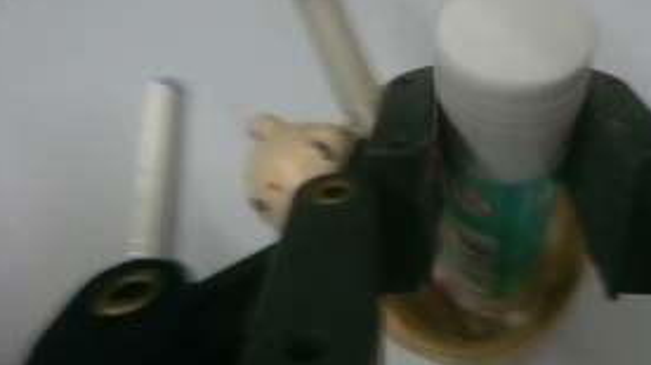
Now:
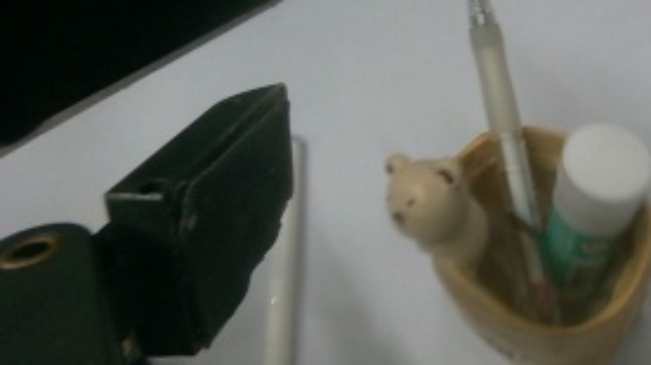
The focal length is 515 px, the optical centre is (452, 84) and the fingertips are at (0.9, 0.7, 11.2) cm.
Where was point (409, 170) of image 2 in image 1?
[280, 139]
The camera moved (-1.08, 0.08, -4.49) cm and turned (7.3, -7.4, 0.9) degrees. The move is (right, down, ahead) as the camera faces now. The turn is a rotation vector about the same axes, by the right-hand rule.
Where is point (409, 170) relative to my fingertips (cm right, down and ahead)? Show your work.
Match in image 1: (280, 139)
Lens distortion: small
With the camera's turn undone = (280, 139) rotated by (-7.3, 7.4, -0.9) degrees = (350, 206)
Disparity in x = 350 - 409 = -59 px
Pixels from centre = 350 - 452 = -102 px
Depth = (focal length * move right - pixels from centre * move ahead) / disparity = (515 * (-1.08) - (-102) * (-4.49)) / (-59) = (-556.2 - 457.98) / (-59) = -1014.18 / (-59) = 17.2 cm
Right of the camera = (x - centre x) * depth / focal length = (409 - 452) * 17.2 / 515 = -1.4 cm
Down from the camera = (y - centre y) * depth / focal length = (170 - 84) * 17.2 / 515 = 2.9 cm
From the fingertips = (right, down, depth) - fingertips = (-1.4, 2.9, 17.2) - (0.9, 0.7, 11.2) = (-2.3, 2.2, 6.0) cm
If I closed now, would that point be between the fingertips? no
